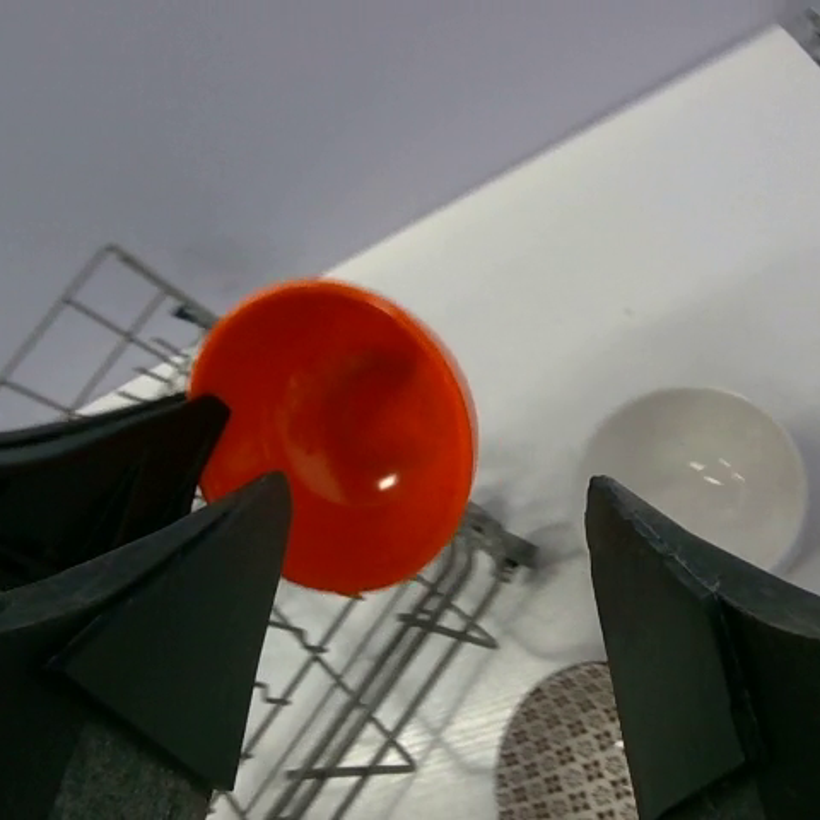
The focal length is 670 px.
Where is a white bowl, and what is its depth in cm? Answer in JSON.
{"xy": [696, 451], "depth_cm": 39.8}
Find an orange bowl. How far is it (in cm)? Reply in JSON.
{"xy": [344, 392], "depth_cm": 27.1}
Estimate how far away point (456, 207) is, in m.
0.638
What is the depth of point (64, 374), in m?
0.722
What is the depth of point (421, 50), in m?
0.517
